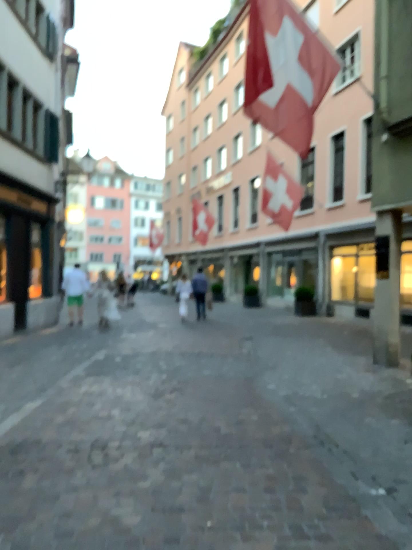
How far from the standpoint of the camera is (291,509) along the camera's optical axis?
2686mm

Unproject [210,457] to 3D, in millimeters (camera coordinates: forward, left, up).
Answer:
(3379, -37, -1368)

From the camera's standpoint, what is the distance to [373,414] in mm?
4578

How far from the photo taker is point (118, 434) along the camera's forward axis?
12.5 feet

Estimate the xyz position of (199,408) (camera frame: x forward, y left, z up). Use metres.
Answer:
(4.61, 0.06, -1.38)

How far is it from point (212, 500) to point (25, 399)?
2.74 m

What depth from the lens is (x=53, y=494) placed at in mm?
2789

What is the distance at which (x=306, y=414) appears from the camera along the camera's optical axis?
455cm

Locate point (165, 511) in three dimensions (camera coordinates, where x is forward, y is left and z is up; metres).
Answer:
(2.59, 0.22, -1.35)

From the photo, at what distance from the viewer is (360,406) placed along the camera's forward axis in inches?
191

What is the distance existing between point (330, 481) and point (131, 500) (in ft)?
4.36

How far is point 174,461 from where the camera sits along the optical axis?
3.28 m

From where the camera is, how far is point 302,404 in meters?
4.88

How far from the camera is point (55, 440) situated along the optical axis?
3.68 meters
